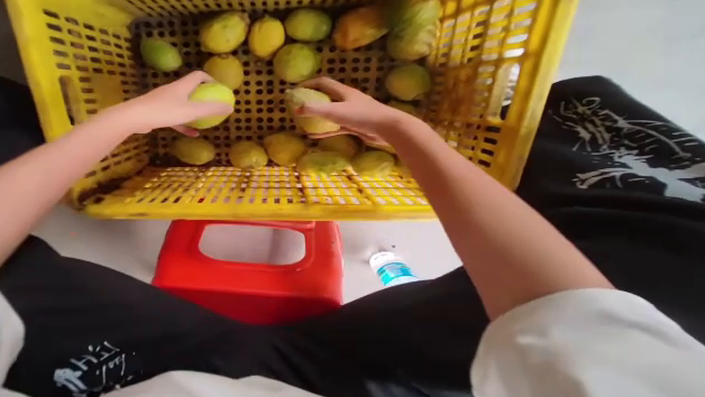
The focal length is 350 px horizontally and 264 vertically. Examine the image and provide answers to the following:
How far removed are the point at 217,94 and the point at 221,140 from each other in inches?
8.67

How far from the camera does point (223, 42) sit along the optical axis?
448 millimetres

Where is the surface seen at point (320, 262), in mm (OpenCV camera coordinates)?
(-46, 116, 493)

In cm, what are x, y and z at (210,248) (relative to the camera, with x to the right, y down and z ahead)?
(-28.3, 13.9, 66.8)

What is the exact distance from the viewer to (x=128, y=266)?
639 millimetres

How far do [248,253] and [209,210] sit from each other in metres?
0.332

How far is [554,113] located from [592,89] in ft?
0.141

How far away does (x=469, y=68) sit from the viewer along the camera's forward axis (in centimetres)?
47.3

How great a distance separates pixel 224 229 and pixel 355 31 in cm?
49.4

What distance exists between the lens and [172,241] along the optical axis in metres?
0.471

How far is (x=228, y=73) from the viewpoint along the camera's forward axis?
1.530 feet

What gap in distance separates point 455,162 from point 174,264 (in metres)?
0.359

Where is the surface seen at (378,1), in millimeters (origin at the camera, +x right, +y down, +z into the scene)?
(31, -332, 462)

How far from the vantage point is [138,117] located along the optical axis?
0.874 ft

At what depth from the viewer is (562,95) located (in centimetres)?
48.2

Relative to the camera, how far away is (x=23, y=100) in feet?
0.943

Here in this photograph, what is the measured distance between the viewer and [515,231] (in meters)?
0.246

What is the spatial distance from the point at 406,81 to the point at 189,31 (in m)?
0.341
